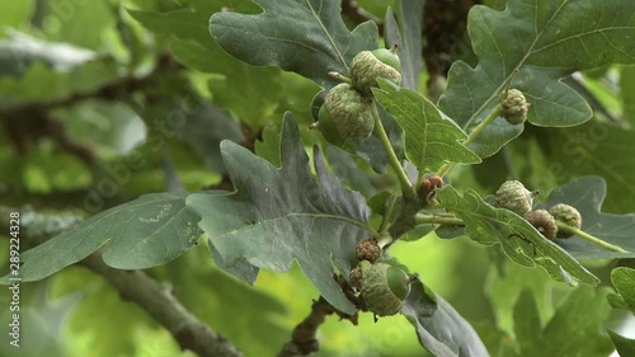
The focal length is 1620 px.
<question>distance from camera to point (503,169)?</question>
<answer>Approximately 62.8 centimetres</answer>
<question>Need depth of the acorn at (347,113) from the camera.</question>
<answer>Approximately 46.3 centimetres</answer>
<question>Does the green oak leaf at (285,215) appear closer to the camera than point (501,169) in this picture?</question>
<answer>Yes</answer>
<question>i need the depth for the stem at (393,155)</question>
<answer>Approximately 47.4 centimetres</answer>
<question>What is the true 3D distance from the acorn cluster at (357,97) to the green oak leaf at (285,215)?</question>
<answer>Approximately 4.0 centimetres</answer>
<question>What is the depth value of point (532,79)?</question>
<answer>Approximately 51.4 centimetres</answer>
